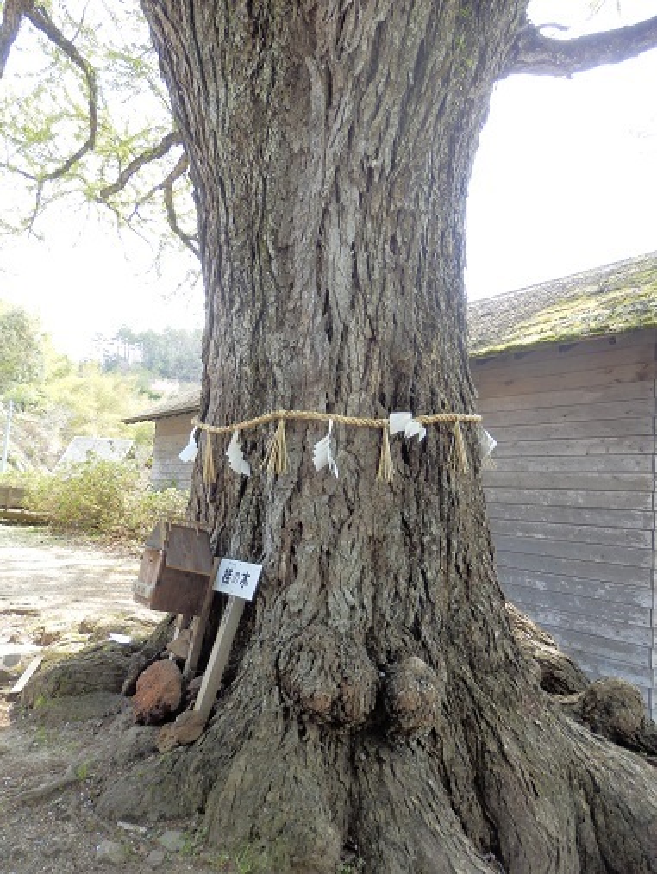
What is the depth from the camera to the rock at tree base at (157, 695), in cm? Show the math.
Opposite edges: (157, 660), (157, 724)
True size across the view ≈ 23.8 cm
Size in the image = 724 - 660 = 64 px
Focal length ≈ 640 px
Depth = focal length × true size / size in the image = 640 × 23.8 / 64 = 238.0 cm
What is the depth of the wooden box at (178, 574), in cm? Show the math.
Opposite edges: (186, 522), (164, 612)
True size across the view ≈ 34.3 cm
Size in the image = √((186 - 164)² + (612 - 522)²) = 93 px
Depth = focal length × true size / size in the image = 640 × 34.3 / 93 = 236.0 cm
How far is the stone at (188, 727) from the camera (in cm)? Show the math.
Opposite edges: (190, 709), (190, 744)
True size across the view ≈ 12.0 cm
Size in the image = 744 - 709 = 35 px
Depth = focal length × true size / size in the image = 640 × 12.0 / 35 = 219.4 cm
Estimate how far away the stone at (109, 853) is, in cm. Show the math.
Opposite edges: (95, 852), (127, 851)
True size across the view ≈ 9.5 cm
Size in the image = √((127 - 95)² + (852 - 851)²) = 32 px
Depth = focal length × true size / size in the image = 640 × 9.5 / 32 = 190.0 cm
